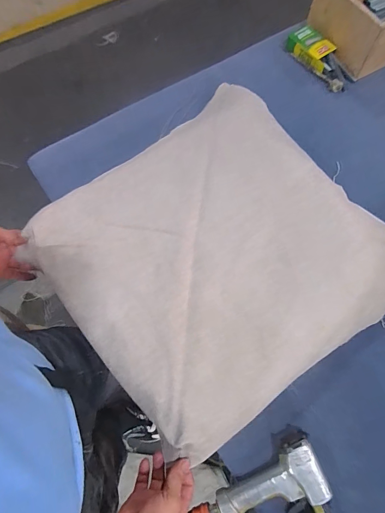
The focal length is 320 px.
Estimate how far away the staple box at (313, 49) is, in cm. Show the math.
Endpoints: (289, 33), (326, 61)
Real span ≈ 11.8 cm
Span in the image = √((326 - 289)² + (61 - 33)²) = 46 px
Distance from the camera = focal length · real span / span in the image = 320 · 11.8 / 46 = 82.1 cm
